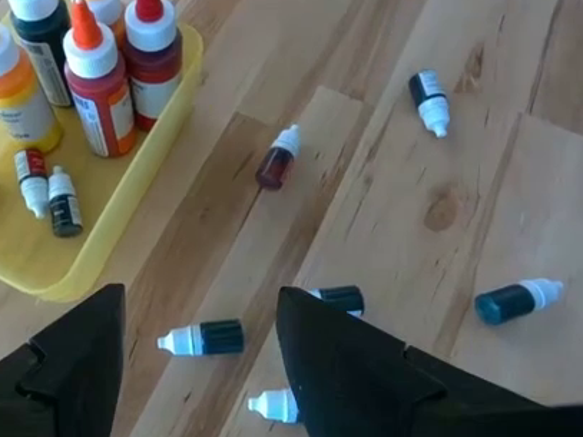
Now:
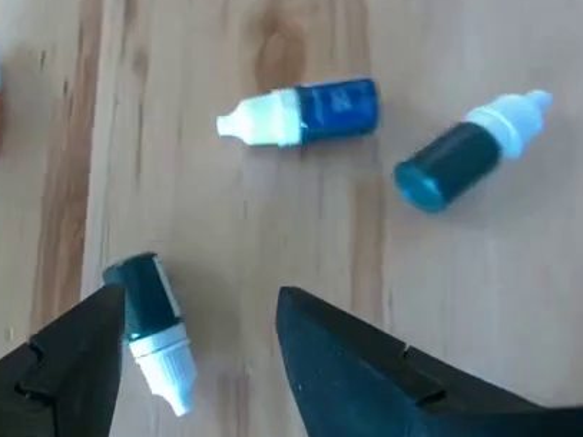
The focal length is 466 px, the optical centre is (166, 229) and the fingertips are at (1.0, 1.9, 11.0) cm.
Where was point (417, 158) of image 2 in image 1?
[491, 293]
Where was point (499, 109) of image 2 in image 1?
[537, 283]
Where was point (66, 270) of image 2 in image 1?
[292, 263]
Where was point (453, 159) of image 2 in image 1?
[510, 300]
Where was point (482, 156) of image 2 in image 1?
[524, 304]
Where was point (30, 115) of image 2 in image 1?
[300, 179]
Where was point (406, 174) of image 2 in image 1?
[483, 300]
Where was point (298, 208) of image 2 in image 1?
[422, 290]
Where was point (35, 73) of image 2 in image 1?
[310, 161]
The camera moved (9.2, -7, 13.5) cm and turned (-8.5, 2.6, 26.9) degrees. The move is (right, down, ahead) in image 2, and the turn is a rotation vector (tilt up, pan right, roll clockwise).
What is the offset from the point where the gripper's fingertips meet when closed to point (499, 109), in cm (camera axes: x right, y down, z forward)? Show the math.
In image 1: (537, 283)
Lens distortion: small
Corrected for the turn = (537, 283) rotated by (8.5, -2.6, -26.9) degrees = (480, 49)
Parallax in y = 49 - 109 = -60 px
Pixels from centre = 49 - 229 = -180 px
Depth = (focal length * move down - pixels from centre * move ahead) / parallax = (466 * (-7) - (-180) * 13.5) / (-60) = (-3262 - (-2430)) / (-60) = -832 / (-60) = 13.9 cm
Right of the camera = (x - centre x) * depth / focal length = (499 - 166) * 13.9 / 466 = 9.9 cm
Down from the camera = (y - centre y) * depth / focal length = (109 - 229) * 13.9 / 466 = -3.6 cm
Offset = (right, down, depth) - fingertips = (9.9, -3.6, 13.9) - (1.0, 1.9, 11.0) = (8.9, -5.5, 2.9) cm
Would closing now pinch that exact spot? no
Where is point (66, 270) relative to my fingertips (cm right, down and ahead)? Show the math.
In image 1: (292, 263)
Lens distortion: small
Corrected for the turn = (292, 263) rotated by (8.5, -2.6, -26.9) degrees = (257, 140)
Parallax in x = 257 - 66 = 191 px
Pixels from centre = 257 - 166 = 91 px
Depth = (focal length * move right - pixels from centre * move ahead) / parallax = (466 * 9.2 - 91 * 13.5) / 191 = (4287.2 - 1228.5) / 191 = 3058.7 / 191 = 16.0 cm
Right of the camera = (x - centre x) * depth / focal length = (66 - 166) * 16.0 / 466 = -3.4 cm
Down from the camera = (y - centre y) * depth / focal length = (270 - 229) * 16.0 / 466 = 1.4 cm
Offset = (right, down, depth) - fingertips = (-3.4, 1.4, 16.0) - (1.0, 1.9, 11.0) = (-4.4, -0.5, 5.0) cm
Would closing now pinch that exact spot? no
